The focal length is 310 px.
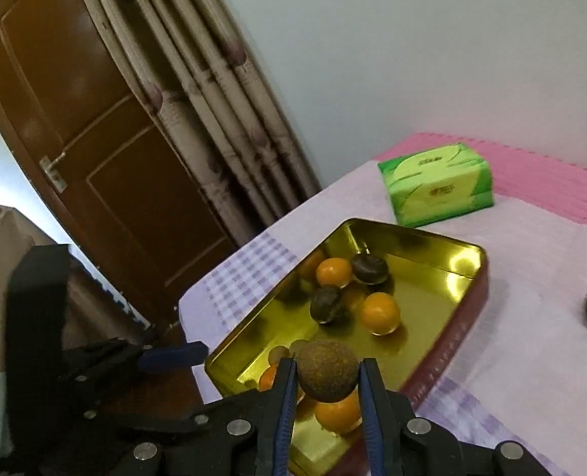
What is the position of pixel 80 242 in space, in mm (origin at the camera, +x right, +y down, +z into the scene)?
(-914, -24, 1110)

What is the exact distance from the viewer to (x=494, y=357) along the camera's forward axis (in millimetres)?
196

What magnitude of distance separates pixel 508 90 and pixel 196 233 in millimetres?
1250

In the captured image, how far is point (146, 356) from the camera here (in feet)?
0.617

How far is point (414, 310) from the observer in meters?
0.273

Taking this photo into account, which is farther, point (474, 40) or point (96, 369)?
point (474, 40)

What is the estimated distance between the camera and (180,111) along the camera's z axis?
1.014m

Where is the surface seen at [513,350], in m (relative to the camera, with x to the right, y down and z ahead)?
(0.175, 0.084, 0.191)

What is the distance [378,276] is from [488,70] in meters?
0.392

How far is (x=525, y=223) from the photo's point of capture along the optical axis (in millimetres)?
286

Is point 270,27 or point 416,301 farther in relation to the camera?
point 270,27

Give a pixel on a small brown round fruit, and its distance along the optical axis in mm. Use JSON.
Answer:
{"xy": [327, 371], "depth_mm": 105}

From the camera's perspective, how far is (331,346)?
11.2 centimetres

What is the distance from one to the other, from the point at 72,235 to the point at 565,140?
60.77 inches

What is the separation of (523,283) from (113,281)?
56.36 inches

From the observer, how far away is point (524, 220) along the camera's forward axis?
290 millimetres

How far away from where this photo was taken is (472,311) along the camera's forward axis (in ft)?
0.722
